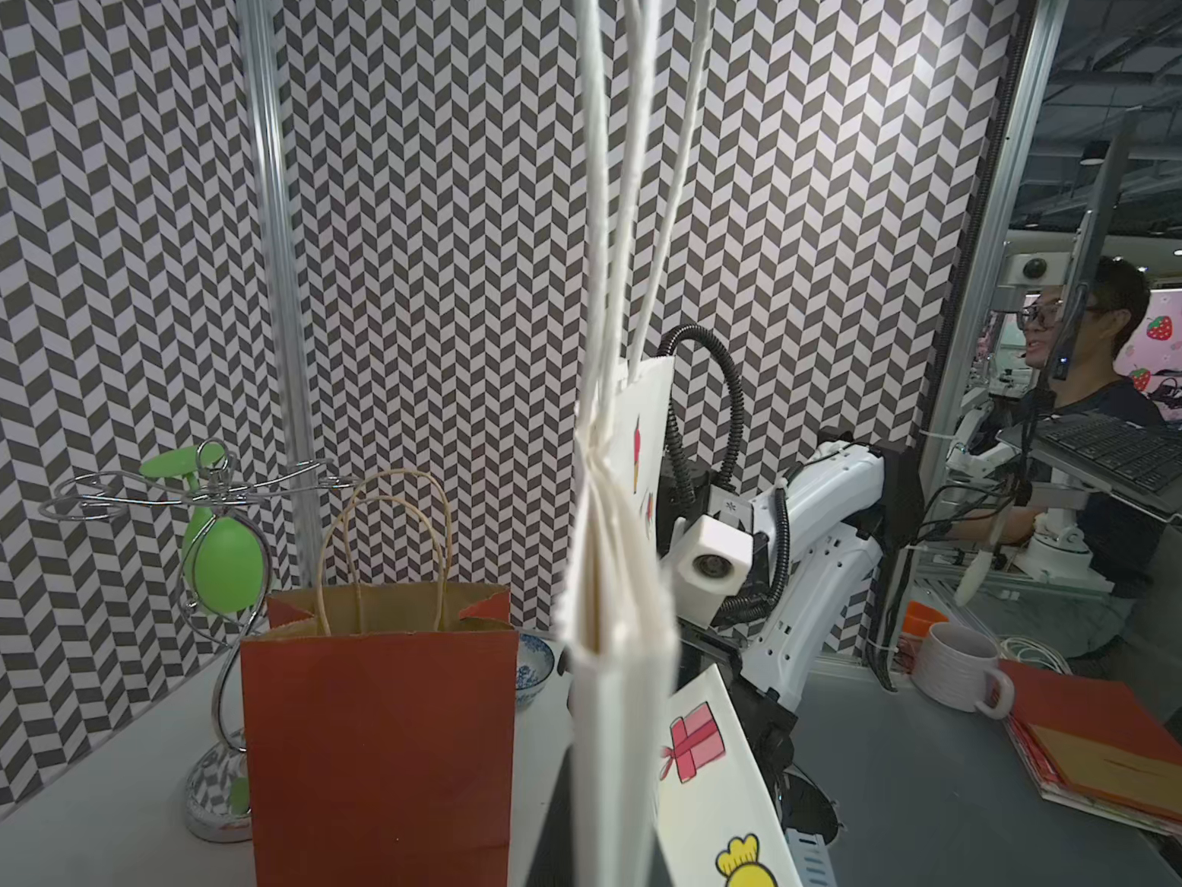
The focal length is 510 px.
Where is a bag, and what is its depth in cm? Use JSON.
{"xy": [381, 669], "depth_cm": 39.3}
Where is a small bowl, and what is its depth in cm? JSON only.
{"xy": [533, 653], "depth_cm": 73.5}
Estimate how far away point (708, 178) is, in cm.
68.4
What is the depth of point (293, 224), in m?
0.79
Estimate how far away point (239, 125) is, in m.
0.69
